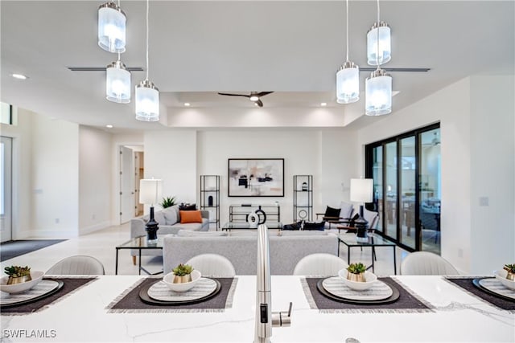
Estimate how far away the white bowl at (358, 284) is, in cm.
138.6
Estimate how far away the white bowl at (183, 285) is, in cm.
136.5
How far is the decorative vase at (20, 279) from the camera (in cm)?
134.2
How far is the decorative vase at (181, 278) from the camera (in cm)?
138.8
